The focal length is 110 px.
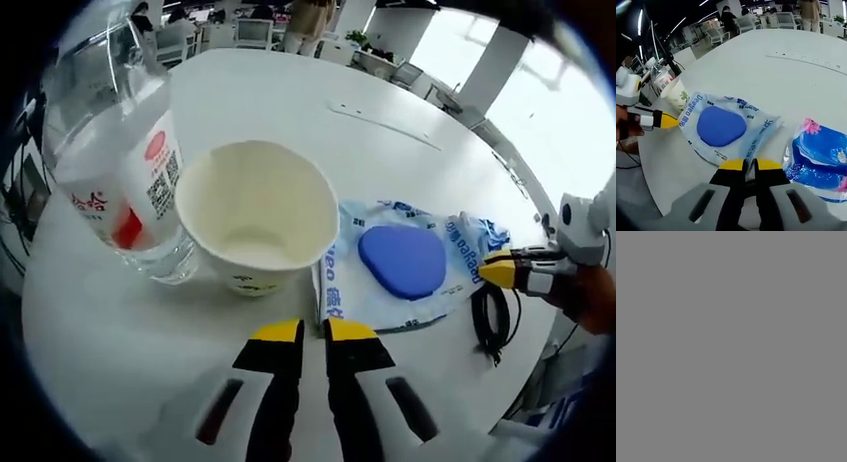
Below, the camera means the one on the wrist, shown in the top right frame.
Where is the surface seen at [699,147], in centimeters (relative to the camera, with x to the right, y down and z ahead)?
(-5.6, 5.5, 17.6)

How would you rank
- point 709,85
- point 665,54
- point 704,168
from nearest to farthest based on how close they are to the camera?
1. point 704,168
2. point 709,85
3. point 665,54

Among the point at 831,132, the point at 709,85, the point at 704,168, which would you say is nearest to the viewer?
the point at 831,132

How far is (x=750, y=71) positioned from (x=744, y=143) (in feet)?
0.677

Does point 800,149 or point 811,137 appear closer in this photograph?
point 800,149

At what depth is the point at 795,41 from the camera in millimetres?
341

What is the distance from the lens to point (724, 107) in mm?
216

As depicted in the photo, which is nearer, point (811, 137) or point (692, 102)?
point (811, 137)

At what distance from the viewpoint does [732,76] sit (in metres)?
0.292

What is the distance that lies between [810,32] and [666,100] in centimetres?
90.3

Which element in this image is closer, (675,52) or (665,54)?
(665,54)

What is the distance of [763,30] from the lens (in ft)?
2.077

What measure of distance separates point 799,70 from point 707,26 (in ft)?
17.495

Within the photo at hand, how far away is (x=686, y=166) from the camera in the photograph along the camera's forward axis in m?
0.175

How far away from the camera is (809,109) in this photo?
0.150 meters

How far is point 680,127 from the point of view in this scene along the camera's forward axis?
0.231 meters

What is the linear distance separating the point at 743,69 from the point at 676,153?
0.291 metres

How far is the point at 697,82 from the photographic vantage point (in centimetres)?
35.8

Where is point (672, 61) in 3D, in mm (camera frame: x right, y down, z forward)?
(-411, -347, 559)

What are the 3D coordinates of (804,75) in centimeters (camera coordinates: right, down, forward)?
(17.6, -10.0, 19.9)

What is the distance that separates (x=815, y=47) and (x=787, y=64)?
226mm

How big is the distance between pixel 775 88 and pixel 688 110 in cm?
20.5

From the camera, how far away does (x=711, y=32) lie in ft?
8.034
